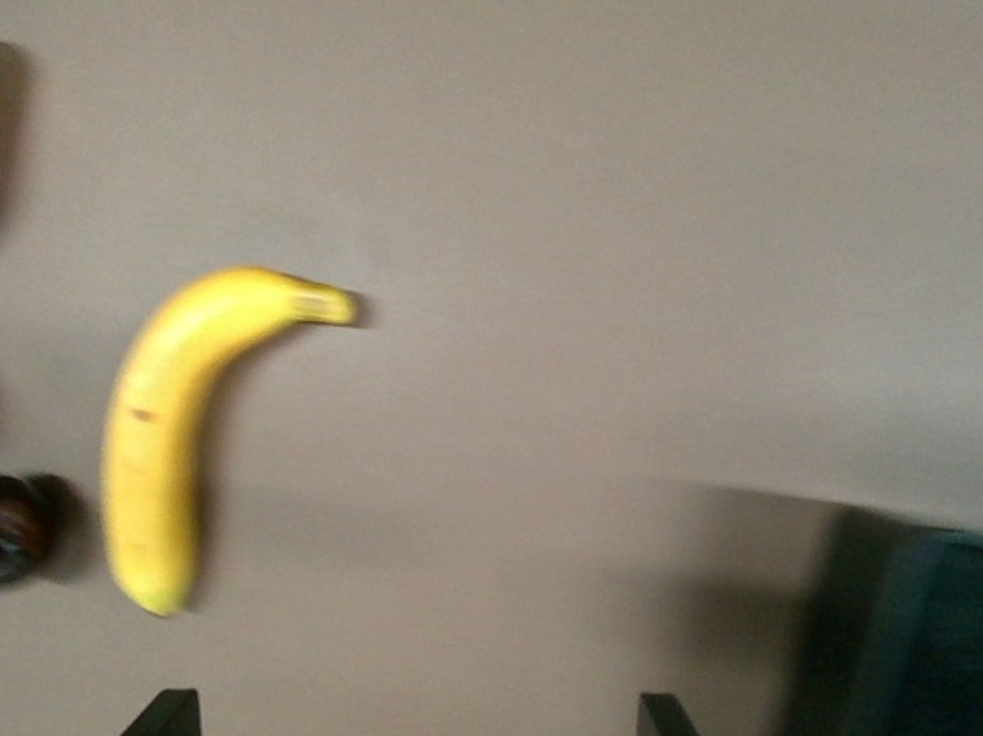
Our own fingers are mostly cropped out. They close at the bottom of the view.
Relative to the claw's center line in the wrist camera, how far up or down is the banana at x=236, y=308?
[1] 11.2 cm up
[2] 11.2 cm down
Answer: 1
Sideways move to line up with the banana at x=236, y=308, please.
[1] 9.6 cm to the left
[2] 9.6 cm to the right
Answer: 1
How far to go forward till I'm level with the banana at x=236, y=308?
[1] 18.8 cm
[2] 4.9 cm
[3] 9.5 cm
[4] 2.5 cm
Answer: 1
